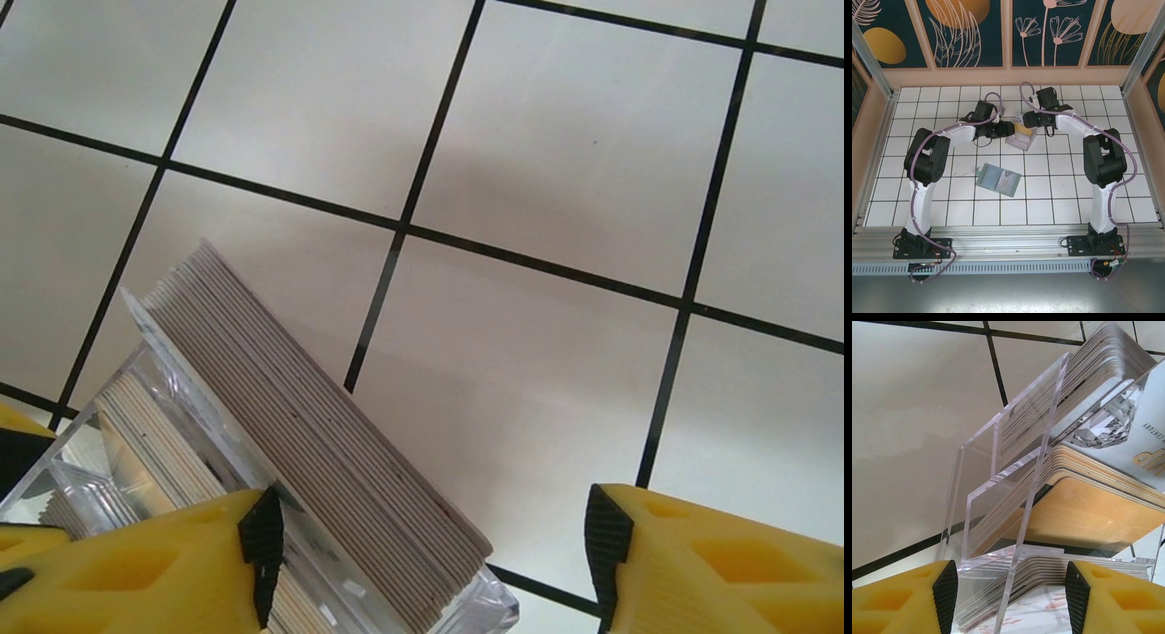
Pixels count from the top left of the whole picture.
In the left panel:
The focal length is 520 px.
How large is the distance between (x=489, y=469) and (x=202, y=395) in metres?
0.098

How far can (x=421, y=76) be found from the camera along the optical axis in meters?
0.197

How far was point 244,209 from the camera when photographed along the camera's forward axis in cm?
19.5

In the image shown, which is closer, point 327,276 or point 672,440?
point 672,440

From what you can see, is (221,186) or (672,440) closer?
(672,440)

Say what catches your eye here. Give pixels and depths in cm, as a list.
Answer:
- stand (314, 443): 9.4 cm

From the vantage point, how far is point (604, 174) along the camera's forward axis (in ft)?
0.599

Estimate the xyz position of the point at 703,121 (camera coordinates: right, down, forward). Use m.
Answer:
(0.100, -0.071, 0.182)

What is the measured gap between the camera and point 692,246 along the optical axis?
17.5 centimetres

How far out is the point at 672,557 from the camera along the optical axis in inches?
2.54

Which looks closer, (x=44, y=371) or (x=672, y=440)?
(x=672, y=440)

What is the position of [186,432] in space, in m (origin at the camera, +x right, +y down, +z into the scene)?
(-0.052, 0.024, 0.115)

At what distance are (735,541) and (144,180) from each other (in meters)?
0.218

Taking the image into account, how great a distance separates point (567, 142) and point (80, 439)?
176 millimetres

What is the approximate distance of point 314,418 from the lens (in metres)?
0.095

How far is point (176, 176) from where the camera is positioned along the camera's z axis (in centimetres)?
20.1

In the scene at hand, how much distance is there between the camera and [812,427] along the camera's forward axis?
0.161 m
